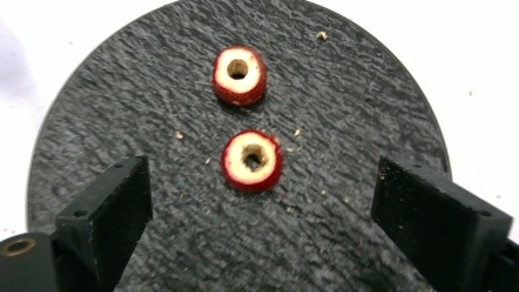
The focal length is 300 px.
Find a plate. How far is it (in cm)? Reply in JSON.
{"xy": [114, 109], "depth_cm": 17.1}
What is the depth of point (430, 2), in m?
0.18
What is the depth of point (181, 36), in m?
0.18
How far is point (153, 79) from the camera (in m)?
0.17
